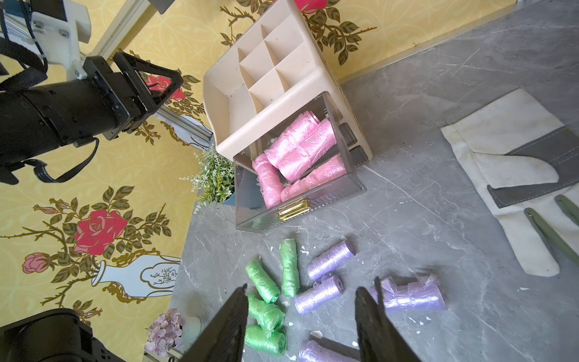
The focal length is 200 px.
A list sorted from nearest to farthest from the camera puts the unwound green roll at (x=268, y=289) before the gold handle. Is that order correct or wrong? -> wrong
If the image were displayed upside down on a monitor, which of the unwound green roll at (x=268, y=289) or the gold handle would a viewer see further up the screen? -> the unwound green roll
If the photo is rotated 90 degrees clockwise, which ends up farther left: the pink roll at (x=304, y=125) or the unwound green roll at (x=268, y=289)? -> the unwound green roll
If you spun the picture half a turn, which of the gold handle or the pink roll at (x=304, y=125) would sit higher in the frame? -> the gold handle
